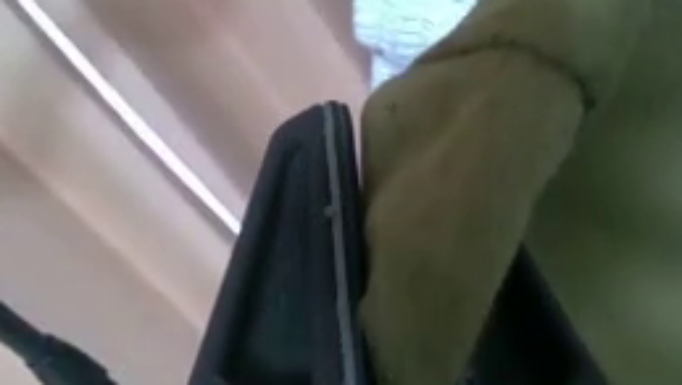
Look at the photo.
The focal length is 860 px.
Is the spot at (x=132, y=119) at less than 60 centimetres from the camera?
no

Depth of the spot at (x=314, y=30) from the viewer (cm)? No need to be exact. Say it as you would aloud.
eighty-three centimetres

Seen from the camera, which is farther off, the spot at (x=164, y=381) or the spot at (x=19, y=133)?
the spot at (x=164, y=381)

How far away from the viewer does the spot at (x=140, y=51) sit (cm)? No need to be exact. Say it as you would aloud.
seventy-seven centimetres

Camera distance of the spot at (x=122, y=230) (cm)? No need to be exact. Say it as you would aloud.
eighty-eight centimetres

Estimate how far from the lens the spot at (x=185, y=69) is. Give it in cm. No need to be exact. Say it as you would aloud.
eighty centimetres

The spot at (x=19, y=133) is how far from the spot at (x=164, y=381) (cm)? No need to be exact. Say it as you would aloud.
thirty-nine centimetres

